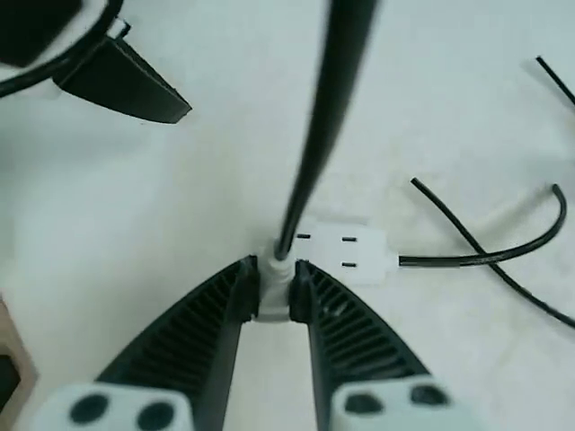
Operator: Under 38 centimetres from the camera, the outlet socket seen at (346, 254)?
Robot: Yes
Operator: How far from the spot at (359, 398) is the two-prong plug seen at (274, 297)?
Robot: 6.1 centimetres
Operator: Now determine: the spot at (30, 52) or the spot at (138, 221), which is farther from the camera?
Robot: The spot at (138, 221)
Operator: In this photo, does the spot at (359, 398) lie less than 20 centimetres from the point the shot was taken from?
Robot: Yes
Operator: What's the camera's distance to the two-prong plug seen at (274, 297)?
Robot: 13.4 centimetres
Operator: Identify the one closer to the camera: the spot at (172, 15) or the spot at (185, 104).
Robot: The spot at (185, 104)
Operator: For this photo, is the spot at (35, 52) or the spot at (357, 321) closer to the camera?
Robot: The spot at (357, 321)
